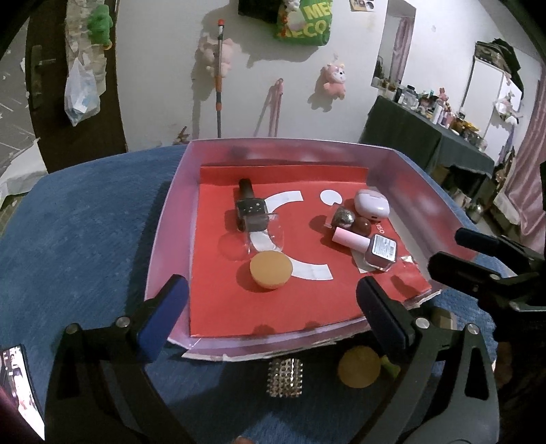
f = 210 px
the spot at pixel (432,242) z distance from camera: 23.0 cm
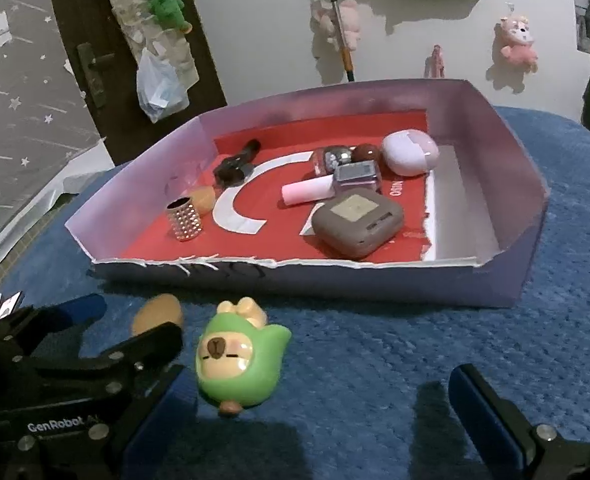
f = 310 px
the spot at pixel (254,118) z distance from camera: 34.4 cm
